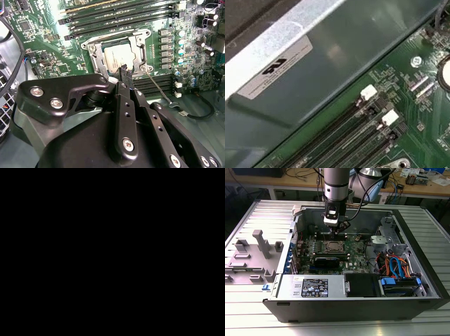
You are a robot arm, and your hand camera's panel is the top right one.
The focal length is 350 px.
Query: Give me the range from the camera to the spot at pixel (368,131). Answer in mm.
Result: 221 mm.
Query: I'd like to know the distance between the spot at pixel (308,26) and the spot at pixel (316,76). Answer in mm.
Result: 87 mm.
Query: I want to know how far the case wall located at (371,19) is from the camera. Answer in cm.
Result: 15.8 cm.
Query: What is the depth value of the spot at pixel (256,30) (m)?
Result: 0.086 m.
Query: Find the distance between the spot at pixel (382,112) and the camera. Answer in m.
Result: 0.224 m.
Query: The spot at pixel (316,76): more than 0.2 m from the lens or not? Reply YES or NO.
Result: NO.
